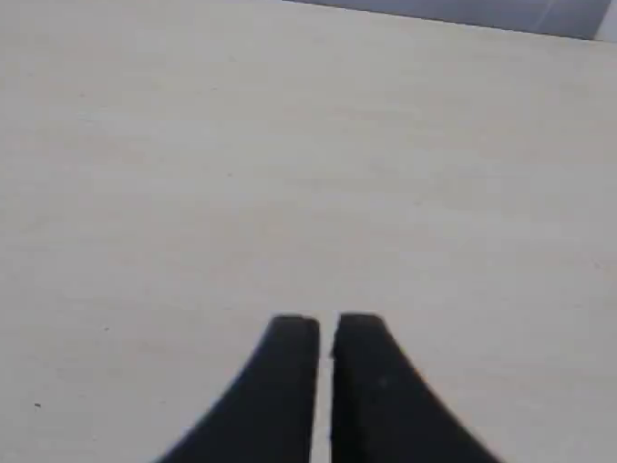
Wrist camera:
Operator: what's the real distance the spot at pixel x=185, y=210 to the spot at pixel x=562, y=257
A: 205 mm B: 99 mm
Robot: A
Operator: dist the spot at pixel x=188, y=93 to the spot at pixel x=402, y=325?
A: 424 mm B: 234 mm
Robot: B
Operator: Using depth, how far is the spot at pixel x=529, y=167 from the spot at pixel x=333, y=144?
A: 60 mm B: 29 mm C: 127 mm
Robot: C
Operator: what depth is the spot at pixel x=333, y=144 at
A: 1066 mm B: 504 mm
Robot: B
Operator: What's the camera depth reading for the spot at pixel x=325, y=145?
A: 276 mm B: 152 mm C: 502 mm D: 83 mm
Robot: C
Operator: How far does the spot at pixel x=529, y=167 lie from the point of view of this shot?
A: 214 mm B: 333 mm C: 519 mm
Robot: C
